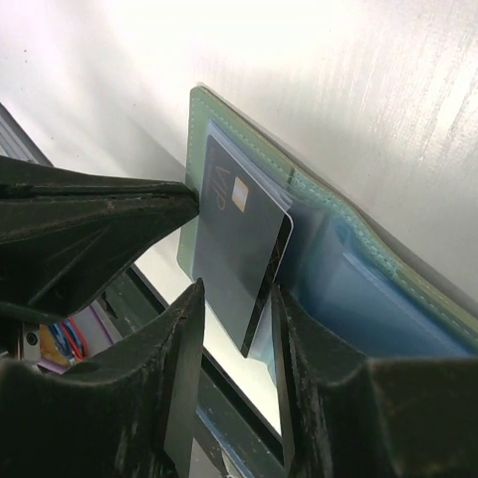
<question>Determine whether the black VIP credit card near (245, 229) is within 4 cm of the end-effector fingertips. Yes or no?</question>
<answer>yes</answer>
